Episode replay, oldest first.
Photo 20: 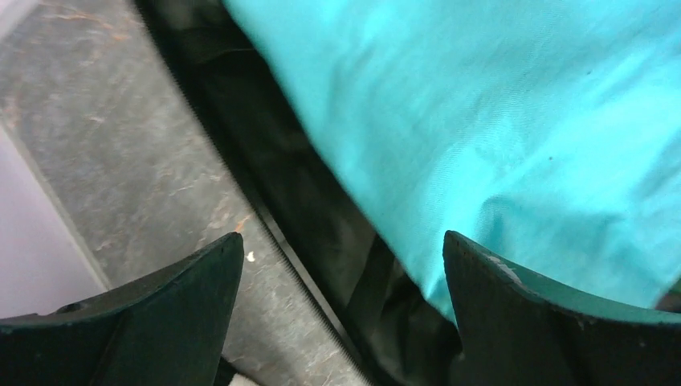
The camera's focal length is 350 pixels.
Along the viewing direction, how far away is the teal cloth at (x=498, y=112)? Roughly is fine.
around 17 centimeters

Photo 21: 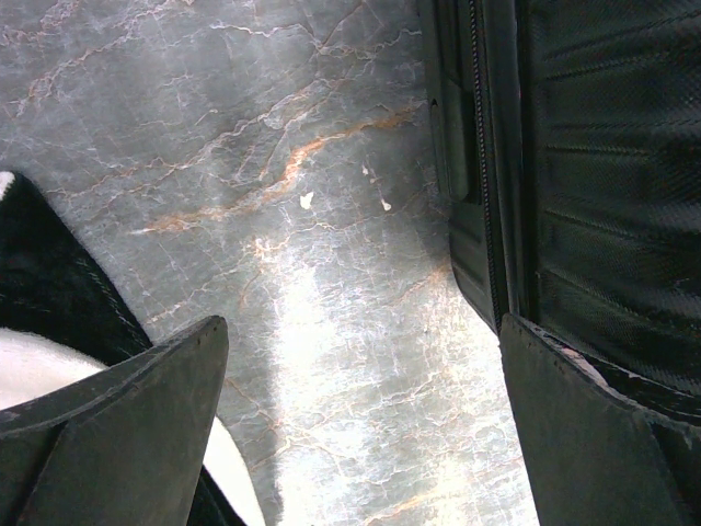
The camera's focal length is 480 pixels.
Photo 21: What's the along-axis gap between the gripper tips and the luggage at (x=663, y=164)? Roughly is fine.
around 1 centimeter

